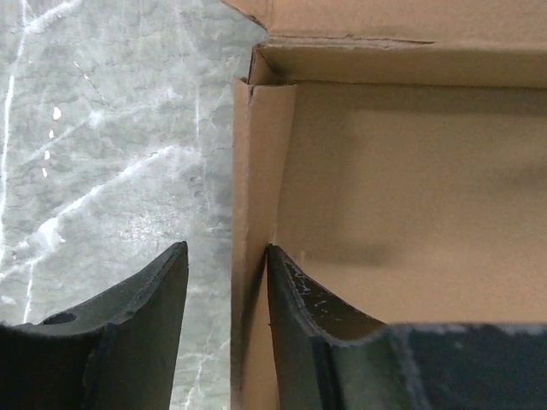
Compared with the surface at column 497, row 365, the surface at column 508, row 228 is farther from the lens by 12.4 cm.
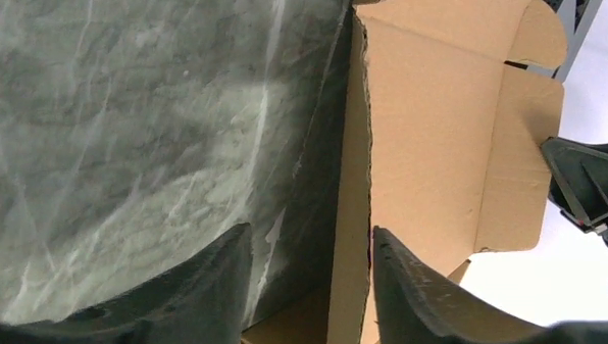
Compared with the surface at column 52, row 2, the surface at column 325, row 130 is farther from the lens by 11.7 cm.
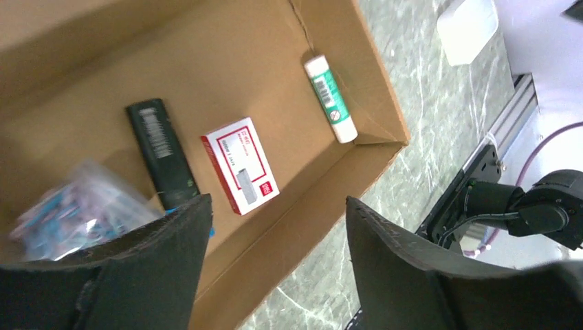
Compared with the surface at column 108, row 256, the surface at column 218, row 225 is farther from the lens by 16.3 cm.
